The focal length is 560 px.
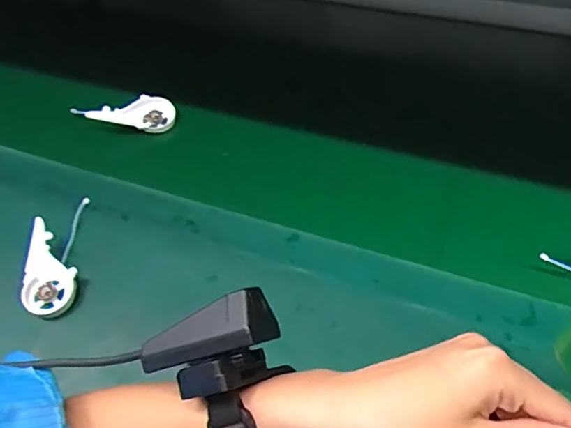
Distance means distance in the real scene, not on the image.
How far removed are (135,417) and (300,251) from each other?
23.6cm

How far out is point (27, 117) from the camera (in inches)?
29.62

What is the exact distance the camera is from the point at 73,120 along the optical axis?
71.0cm

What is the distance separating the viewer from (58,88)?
2.535 ft

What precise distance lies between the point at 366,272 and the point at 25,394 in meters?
0.291

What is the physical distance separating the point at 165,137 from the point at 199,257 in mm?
213

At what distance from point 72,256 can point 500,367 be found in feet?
1.392

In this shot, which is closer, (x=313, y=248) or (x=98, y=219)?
(x=313, y=248)

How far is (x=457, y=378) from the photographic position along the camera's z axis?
9.95 inches

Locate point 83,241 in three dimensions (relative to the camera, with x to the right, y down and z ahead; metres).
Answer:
(-0.204, 0.028, 0.566)

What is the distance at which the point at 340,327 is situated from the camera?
0.475 metres

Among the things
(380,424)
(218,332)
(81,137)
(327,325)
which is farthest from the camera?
(81,137)

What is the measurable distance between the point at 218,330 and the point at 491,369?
5.18 inches

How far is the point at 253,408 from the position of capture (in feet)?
0.931

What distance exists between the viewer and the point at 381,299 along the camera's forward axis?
1.585 feet

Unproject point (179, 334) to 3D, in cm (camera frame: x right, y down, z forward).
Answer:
(-5.6, 6.4, 29.9)

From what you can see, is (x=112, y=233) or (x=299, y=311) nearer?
(x=299, y=311)

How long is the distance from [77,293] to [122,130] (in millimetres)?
236

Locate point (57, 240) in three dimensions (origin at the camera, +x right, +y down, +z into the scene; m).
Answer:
(-0.226, 0.026, 0.554)

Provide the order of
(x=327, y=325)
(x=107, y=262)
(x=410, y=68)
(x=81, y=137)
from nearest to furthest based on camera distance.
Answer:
(x=327, y=325) → (x=107, y=262) → (x=81, y=137) → (x=410, y=68)

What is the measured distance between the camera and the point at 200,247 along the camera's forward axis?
544 mm

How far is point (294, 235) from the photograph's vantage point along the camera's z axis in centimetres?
52.9

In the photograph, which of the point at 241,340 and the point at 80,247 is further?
the point at 80,247
